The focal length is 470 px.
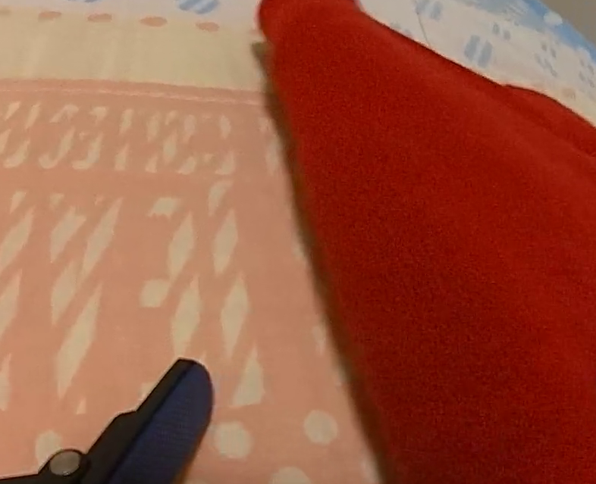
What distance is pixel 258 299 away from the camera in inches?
5.58

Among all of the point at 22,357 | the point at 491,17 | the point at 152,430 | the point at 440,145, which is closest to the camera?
the point at 152,430

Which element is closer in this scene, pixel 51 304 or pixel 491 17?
pixel 51 304

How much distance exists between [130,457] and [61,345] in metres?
0.05

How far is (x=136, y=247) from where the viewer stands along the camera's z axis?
14.2cm

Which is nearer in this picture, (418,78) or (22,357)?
(22,357)

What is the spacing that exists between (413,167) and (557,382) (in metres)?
0.07

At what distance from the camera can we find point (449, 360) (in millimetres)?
99

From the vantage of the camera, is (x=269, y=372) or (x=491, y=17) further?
(x=491, y=17)

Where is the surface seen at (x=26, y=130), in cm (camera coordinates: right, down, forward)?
(-11.1, -4.2, 15.9)

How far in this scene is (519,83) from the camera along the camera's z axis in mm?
318

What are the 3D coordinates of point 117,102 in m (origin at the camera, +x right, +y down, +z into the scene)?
(-0.079, -0.058, 0.182)

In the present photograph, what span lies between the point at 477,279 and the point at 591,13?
1.67 m

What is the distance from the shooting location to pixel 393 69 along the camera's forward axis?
0.15m

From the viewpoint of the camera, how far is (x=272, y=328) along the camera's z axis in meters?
0.14

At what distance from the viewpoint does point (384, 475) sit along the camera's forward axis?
0.11 metres

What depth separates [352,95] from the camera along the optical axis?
0.15 metres

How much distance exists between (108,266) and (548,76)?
39.5 centimetres

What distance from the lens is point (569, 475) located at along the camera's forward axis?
0.242 feet

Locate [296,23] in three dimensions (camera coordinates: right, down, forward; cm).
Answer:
(-0.4, -9.6, 19.0)

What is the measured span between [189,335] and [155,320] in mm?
11

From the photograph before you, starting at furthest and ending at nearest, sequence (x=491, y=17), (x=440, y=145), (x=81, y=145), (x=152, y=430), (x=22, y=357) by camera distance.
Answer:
1. (x=491, y=17)
2. (x=81, y=145)
3. (x=440, y=145)
4. (x=22, y=357)
5. (x=152, y=430)

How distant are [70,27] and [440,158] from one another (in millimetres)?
208
